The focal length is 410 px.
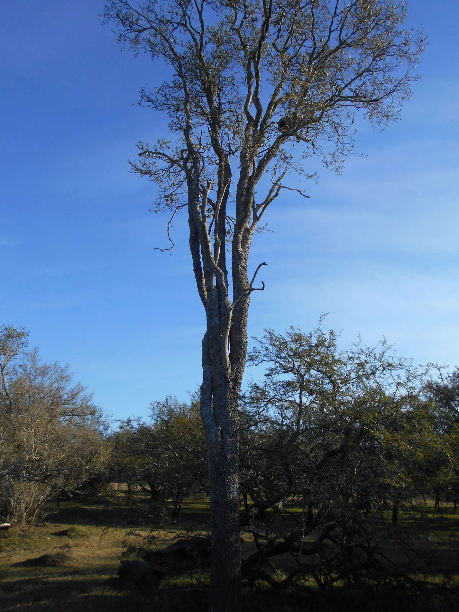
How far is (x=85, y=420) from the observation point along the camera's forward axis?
24.5 metres

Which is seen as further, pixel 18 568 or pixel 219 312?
pixel 18 568

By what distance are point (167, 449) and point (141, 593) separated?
8.78 feet

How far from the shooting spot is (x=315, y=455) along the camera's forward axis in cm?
724

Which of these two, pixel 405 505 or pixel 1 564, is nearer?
pixel 405 505

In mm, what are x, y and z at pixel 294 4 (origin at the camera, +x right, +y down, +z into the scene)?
(1442, -6689, 9102)

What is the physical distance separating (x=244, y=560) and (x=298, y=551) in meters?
1.04

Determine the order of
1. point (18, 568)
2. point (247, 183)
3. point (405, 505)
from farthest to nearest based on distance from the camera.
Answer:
point (18, 568) > point (247, 183) > point (405, 505)

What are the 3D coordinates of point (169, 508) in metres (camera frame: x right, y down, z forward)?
(-1.23, 4.17, 8.61)

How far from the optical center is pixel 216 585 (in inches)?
238

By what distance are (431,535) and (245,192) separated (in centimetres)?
682

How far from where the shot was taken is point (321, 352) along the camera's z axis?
337 inches

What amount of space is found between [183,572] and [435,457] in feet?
15.5

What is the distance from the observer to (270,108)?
9039 millimetres

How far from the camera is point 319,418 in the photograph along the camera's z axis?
23.9 feet

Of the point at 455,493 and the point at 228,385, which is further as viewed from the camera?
the point at 455,493

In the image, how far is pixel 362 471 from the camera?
651cm

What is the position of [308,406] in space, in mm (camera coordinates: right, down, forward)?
(1446, 1840, 7641)

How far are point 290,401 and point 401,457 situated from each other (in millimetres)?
2182

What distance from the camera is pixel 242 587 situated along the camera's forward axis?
7.19 metres

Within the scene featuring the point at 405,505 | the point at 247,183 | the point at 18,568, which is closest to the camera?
the point at 405,505

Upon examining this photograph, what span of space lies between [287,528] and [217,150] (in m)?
7.55

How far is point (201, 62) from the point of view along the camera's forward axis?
8.99 m
